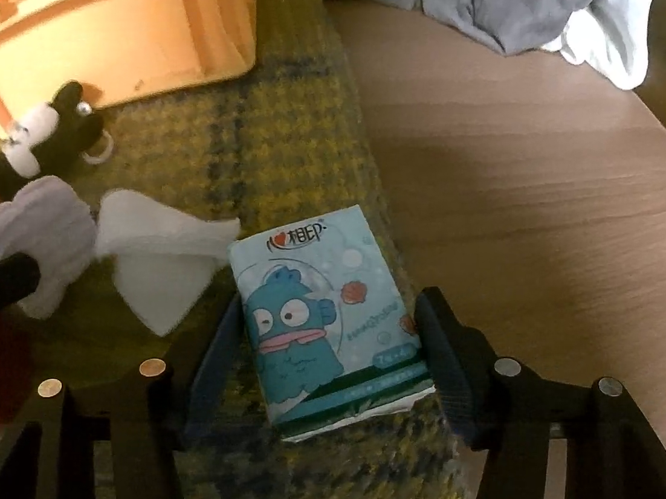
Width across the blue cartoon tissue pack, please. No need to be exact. Approximately 5 centimeters.
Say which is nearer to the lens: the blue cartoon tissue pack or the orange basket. That would be the blue cartoon tissue pack.
